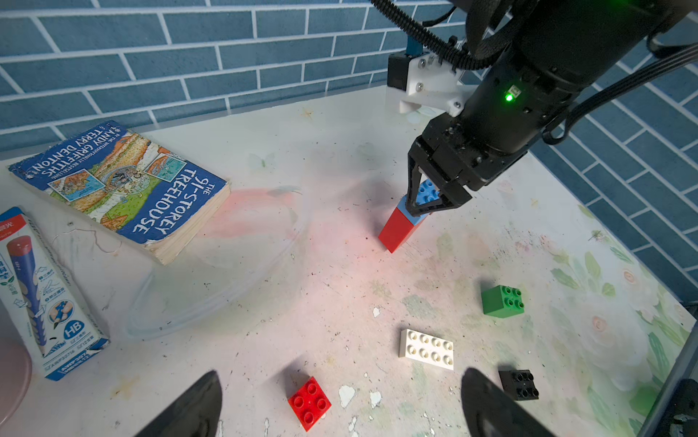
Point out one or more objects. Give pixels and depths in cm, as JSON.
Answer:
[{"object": "red plastic column", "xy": [397, 230], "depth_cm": 33.3}]

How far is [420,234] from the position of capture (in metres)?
0.402

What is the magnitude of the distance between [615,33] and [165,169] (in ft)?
1.394

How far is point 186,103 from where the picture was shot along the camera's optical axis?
421 mm

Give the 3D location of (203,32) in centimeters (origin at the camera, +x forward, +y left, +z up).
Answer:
(35.6, 20.0, 27.3)

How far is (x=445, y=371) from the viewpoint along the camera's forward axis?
12.39 inches

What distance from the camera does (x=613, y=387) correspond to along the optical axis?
14.01 inches

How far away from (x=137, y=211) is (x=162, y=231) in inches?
1.77

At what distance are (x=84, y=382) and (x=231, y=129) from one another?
35.8 centimetres

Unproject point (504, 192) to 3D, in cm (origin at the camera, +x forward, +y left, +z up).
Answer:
(49.1, -32.8, 7.7)

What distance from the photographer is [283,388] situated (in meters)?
0.273

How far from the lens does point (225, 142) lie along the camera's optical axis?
405mm

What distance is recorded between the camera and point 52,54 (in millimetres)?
299

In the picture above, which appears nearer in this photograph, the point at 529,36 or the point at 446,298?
the point at 529,36

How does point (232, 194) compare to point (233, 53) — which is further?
point (233, 53)

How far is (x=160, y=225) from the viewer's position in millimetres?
290

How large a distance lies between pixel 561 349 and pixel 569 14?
0.421m

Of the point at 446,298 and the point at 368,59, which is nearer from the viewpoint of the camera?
the point at 446,298
